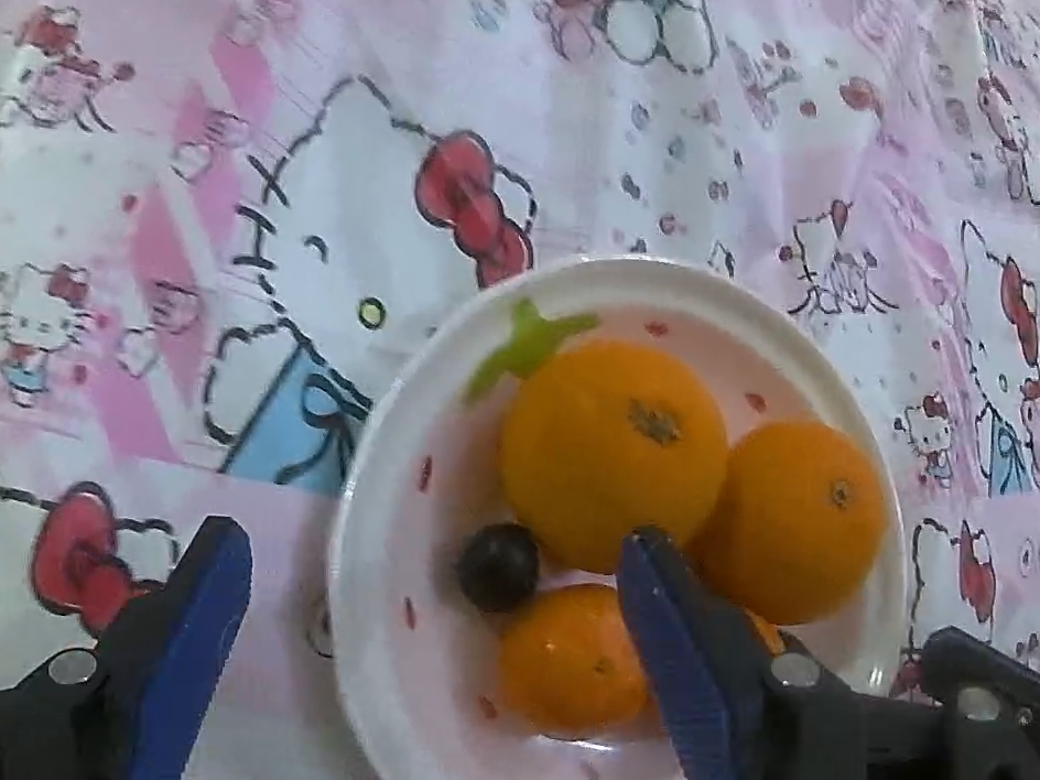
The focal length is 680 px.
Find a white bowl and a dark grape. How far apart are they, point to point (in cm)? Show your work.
White bowl: pixel (347, 569), depth ~ 15.6 cm
Dark grape: pixel (498, 564), depth ~ 17.2 cm
Gap in the image plane ~ 3.8 cm
Depth gap = 17.2 - 15.6 = 1.6 cm
Straight-line distance = sqrt(gap in the image plane**2 + depth gap**2) = sqrt(3.8**2 + 1.6**2) = 4.1 cm
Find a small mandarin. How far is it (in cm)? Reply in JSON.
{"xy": [564, 662], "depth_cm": 15.4}
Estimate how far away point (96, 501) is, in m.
0.149
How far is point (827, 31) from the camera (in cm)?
29.6
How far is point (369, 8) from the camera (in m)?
0.226
